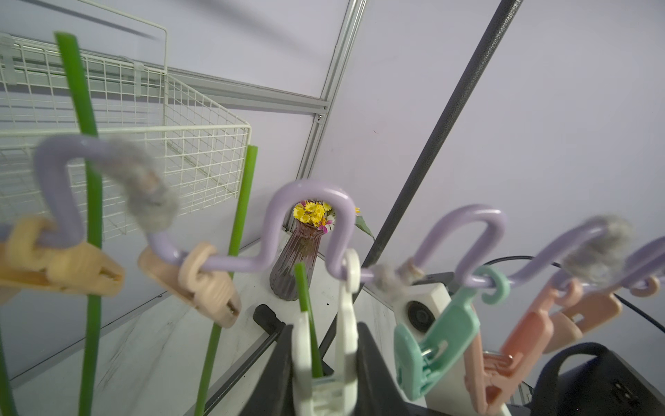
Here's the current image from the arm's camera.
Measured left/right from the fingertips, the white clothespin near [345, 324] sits 0.006 m to the right.
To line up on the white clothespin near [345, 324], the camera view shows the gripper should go up.
